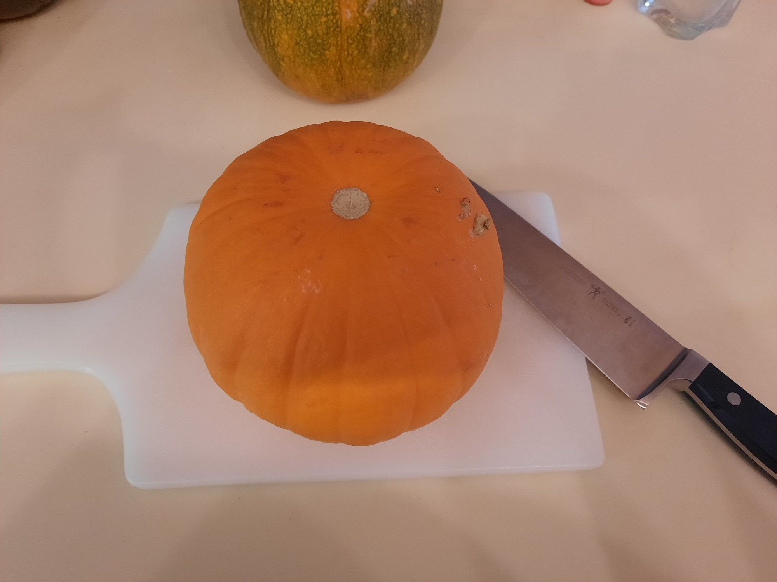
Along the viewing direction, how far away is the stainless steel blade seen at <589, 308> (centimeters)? 38.2 centimeters
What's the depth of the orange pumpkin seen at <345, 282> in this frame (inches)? 10.9 inches
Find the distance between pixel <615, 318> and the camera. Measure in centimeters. 37.7 centimeters
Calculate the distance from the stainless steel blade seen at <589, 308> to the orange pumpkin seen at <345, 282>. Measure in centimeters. 18.8 centimeters
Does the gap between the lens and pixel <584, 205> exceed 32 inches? no
